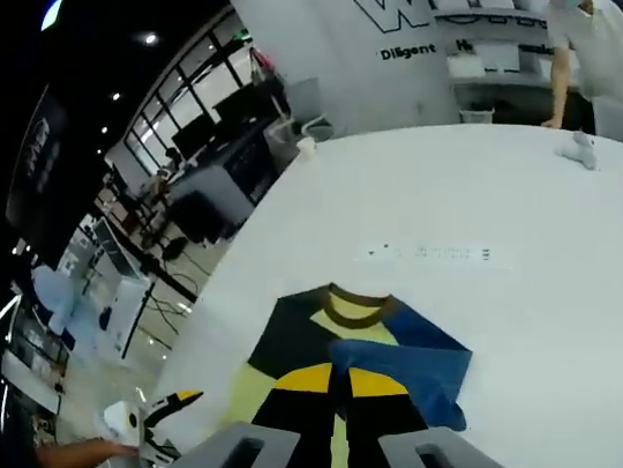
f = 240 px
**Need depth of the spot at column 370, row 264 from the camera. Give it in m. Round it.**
0.46 m

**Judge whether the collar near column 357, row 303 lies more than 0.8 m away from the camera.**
no

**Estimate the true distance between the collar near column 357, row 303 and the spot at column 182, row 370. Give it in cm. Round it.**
48 cm

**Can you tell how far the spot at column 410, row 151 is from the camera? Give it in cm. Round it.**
69 cm

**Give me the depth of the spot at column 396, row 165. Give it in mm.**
665 mm

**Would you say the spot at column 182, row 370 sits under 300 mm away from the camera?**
no

